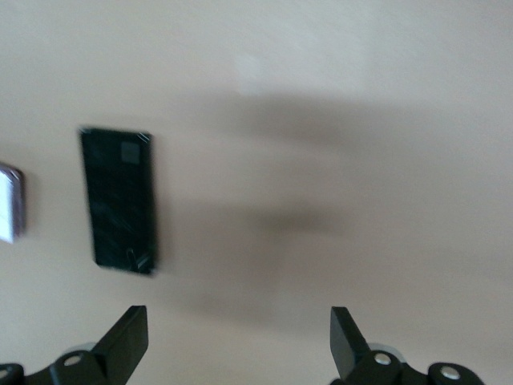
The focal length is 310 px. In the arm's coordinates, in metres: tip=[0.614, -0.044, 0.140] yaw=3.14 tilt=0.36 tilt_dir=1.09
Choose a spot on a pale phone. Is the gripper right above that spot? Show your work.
Pale phone: pixel (10, 203)
Going straight down, the gripper lands at: (273, 199)
Gap right in the picture ≈ -0.288 m
Gap up in the picture ≈ -0.011 m
Picture right, in the arm's axes = (cos(yaw), sin(yaw)) = (cos(3.14), sin(3.14)) = (-1.000, 0.002)
Picture up, in the arm's axes = (-sin(yaw), cos(yaw)) = (-0.002, -1.000)
Move = gap right × picture right + gap up × picture up = -0.288 × (-1.000, 0.002) + (-0.011) × (-0.002, -1.000) = (0.288, 0.010) m
Goal = tip + move = (0.614, -0.044) + (0.288, 0.010) = (0.902, -0.034) m
Distance to move = √(0.288² + 0.010²) = 0.288 m
Lined up (within 0.02 m)? 0.288 ≥ 0.02, so no
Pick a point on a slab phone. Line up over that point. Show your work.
Slab phone: pixel (119, 200)
Going straight down, the gripper lands at: (273, 199)
Gap right in the picture ≈ -0.162 m
Gap up in the picture ≈ -0.006 m
Picture right, in the arm's axes = (cos(yaw), sin(yaw)) = (cos(3.14), sin(3.14)) = (-1.000, 0.002)
Picture up, in the arm's axes = (-sin(yaw), cos(yaw)) = (-0.002, -1.000)
Move = gap right × picture right + gap up × picture up = -0.162 × (-1.000, 0.002) + (-0.006) × (-0.002, -1.000) = (0.162, 0.006) m
Goal = tip + move = (0.614, -0.044) + (0.162, 0.006) = (0.776, -0.038) m
Distance to move = √(0.162² + 0.006²) = 0.162 m
Lined up already (within 0.02 m)? 0.162 ≥ 0.02, so no
